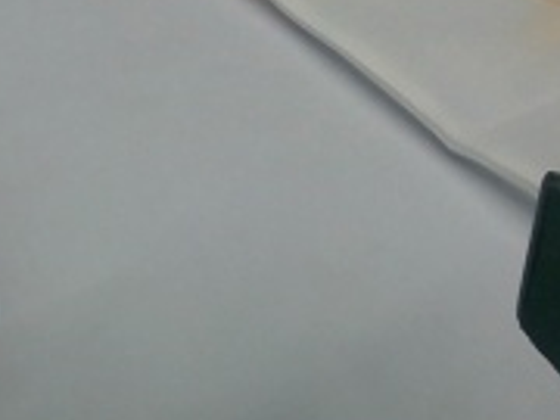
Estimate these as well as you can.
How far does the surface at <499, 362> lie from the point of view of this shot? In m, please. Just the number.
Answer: 0.149
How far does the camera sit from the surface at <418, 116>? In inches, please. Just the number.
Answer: 7.9
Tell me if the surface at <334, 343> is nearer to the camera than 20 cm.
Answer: Yes
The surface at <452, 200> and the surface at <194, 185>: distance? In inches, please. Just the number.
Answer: 2.7
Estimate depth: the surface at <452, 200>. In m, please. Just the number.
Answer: 0.183
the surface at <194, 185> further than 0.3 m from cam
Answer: No
